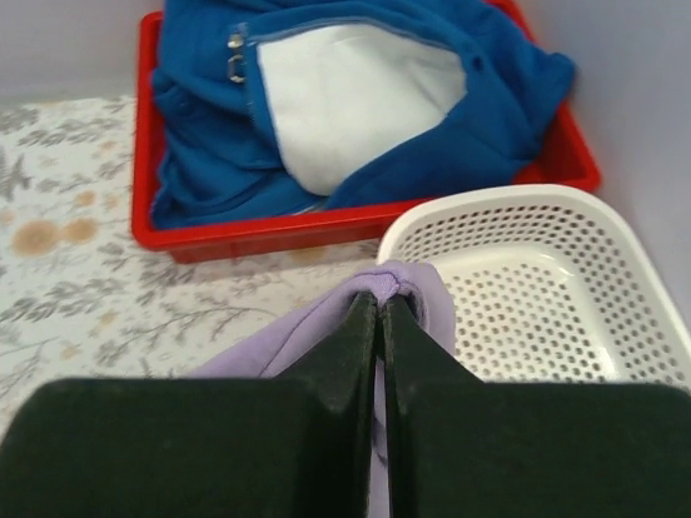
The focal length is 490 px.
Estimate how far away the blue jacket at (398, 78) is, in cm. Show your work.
Real size ≈ 41.1 cm
Edge pixels: (153, 78), (571, 78)
Apparent size = 571 − 153 = 418 px
Distance = focal length × real size / apparent size = 490 × 41.1 / 418 = 48.2 cm
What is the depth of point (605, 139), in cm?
48.0
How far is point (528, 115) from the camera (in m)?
0.511
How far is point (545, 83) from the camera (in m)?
0.497
